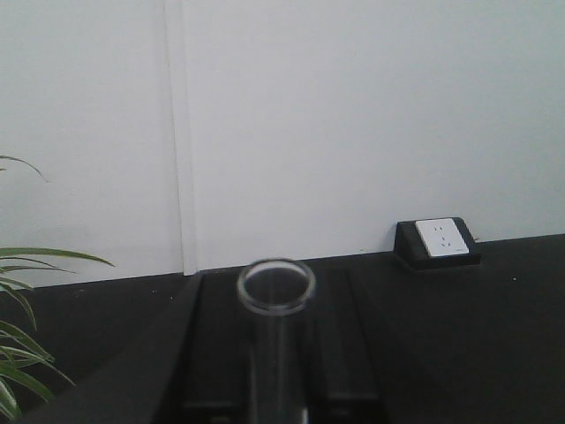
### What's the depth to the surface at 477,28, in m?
0.821

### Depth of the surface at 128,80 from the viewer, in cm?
71.5

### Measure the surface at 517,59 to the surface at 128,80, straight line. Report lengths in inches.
28.9

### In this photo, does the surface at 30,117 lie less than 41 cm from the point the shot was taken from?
No

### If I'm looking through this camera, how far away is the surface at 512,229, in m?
0.999

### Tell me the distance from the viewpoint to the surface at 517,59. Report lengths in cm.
86.1

